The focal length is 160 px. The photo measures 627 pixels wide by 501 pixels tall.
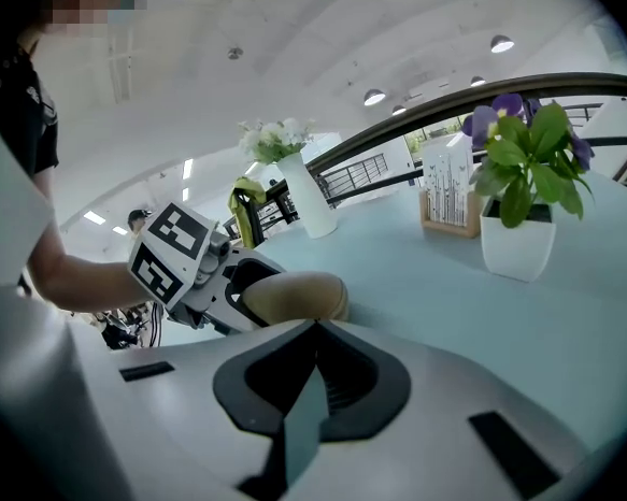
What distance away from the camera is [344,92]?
11.405ft

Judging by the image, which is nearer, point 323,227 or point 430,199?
point 430,199

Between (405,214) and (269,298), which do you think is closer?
(269,298)

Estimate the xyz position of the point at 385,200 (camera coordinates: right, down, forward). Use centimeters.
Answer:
(23.8, -16.4, 49.2)

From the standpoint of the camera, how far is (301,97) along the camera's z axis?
117.55 inches

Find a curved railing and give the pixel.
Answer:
(460, 98)

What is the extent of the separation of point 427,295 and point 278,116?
4.14 m

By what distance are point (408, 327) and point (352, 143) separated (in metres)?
0.71

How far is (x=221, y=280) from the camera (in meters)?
0.17

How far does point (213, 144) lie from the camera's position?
88.07 inches

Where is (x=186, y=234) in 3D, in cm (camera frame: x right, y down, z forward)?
(-12.5, -1.4, 13.8)

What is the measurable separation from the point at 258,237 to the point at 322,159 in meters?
0.66

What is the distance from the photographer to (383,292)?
0.18m

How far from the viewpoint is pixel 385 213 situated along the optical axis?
0.40 metres

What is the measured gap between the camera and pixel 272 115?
278.1cm

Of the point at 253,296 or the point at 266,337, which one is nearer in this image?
the point at 266,337

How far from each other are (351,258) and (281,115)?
4.06 m

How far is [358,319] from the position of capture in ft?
0.56
